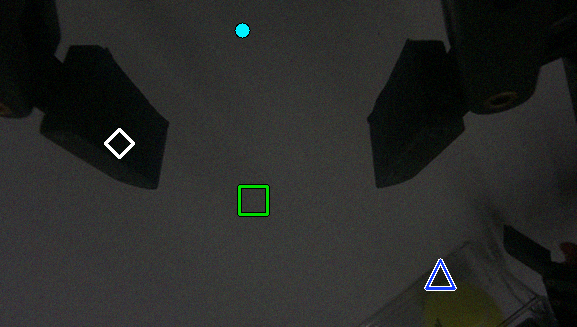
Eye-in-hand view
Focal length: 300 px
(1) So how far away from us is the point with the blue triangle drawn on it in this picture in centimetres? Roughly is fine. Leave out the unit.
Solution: 30
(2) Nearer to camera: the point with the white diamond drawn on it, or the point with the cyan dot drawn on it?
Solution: point with the white diamond drawn on it
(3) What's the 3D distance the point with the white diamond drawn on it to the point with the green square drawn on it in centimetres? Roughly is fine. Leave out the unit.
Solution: 13
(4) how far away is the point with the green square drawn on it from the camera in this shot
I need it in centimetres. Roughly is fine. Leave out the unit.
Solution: 21
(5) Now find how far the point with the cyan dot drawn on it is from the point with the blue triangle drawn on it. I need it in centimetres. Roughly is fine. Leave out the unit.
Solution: 29
